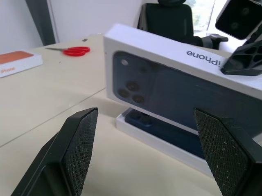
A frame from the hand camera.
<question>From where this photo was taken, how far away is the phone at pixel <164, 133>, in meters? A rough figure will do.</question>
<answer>About 0.21 m</answer>
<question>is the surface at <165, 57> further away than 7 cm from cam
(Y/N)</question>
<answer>Y</answer>
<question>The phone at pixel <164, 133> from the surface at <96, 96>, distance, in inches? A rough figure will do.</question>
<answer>About 6 in</answer>
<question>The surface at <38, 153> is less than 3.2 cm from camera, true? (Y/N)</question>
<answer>N</answer>
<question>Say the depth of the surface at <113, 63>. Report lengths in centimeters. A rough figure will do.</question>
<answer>About 17 cm</answer>
